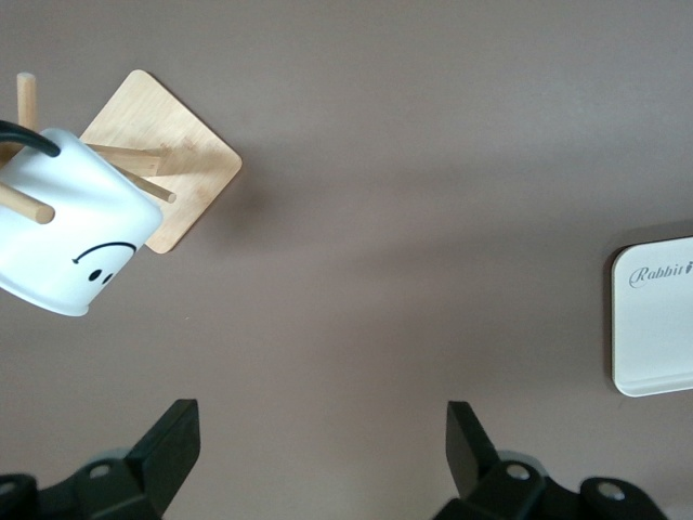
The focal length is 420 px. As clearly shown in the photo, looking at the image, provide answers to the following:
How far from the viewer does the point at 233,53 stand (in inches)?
19.33

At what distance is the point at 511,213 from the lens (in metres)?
0.543

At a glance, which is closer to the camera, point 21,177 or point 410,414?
point 21,177

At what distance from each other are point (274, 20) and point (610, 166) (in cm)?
45.4

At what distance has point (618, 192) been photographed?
543 millimetres

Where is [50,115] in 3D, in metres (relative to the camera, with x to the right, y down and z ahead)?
(-0.358, -0.178, 0.497)

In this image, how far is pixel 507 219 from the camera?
21.42 inches

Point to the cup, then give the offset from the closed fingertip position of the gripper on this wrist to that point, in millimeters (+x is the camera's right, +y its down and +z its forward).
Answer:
(66, 233), offset (-148, -80, 68)

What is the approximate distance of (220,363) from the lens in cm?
57.0

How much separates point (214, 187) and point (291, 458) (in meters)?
0.394

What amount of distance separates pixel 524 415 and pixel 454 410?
0.536m

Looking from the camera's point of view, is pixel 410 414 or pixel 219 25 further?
pixel 410 414

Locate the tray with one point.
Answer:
[661, 347]

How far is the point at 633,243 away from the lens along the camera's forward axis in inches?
21.94

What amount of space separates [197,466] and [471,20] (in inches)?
27.31

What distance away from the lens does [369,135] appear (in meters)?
0.516

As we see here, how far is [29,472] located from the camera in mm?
591

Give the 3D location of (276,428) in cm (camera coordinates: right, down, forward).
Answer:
(-10.4, 23.2, 59.3)

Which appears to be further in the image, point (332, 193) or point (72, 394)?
point (72, 394)
